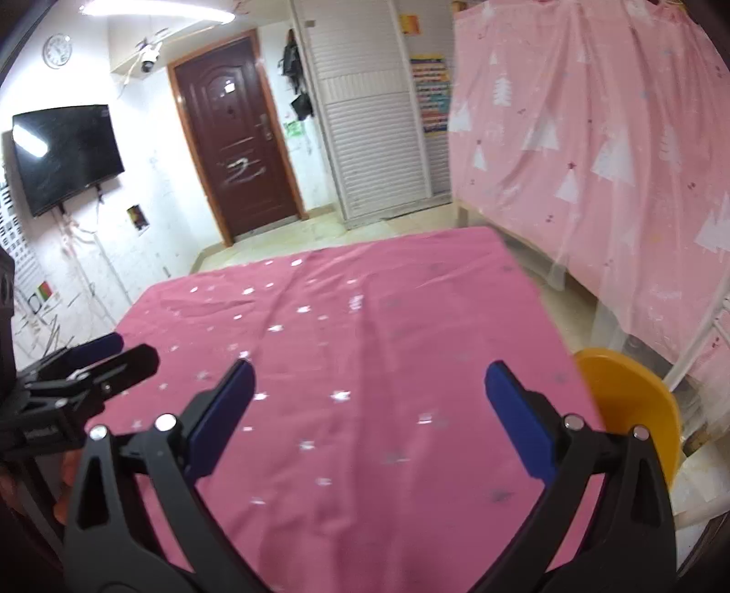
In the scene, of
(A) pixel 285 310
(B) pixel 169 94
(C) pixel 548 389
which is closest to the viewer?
(C) pixel 548 389

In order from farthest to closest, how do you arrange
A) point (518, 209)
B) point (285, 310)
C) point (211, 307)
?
1. point (518, 209)
2. point (211, 307)
3. point (285, 310)

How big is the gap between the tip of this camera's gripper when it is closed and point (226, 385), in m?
0.07

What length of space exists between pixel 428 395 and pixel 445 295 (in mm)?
103

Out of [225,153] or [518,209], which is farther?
[225,153]

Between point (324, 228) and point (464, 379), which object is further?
point (324, 228)

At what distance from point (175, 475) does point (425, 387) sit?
0.16m

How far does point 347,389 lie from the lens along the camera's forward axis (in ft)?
0.61

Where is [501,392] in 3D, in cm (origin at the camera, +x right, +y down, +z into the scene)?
(5.1, 4.0, 9.5)

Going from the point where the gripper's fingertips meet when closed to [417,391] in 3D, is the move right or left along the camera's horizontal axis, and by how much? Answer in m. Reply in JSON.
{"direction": "right", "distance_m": 0.030}

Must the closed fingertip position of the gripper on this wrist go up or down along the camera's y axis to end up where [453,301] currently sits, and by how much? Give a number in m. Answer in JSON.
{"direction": "up", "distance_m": 0.025}

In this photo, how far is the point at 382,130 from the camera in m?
1.92

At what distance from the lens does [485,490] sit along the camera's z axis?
11.1 centimetres

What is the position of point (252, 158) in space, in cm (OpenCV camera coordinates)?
(-113.2, -124.9, 232.7)

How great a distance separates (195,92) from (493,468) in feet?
10.11

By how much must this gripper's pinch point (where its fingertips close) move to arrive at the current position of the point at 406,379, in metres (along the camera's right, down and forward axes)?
(0.023, 0.026, 0.056)

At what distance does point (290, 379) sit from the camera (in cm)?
20.2

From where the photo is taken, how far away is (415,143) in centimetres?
204.0

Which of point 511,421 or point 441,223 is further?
point 441,223

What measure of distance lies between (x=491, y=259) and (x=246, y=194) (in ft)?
9.04

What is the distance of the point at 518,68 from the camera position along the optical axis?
0.88 metres

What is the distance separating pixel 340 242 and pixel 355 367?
6.576ft

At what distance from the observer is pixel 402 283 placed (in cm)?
27.4

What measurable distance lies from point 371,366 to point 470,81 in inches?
66.27

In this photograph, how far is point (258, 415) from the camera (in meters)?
0.18

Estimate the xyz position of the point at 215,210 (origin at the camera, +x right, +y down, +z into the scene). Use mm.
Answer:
(-1554, -773, 2423)

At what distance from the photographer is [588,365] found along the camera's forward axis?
0.26 metres
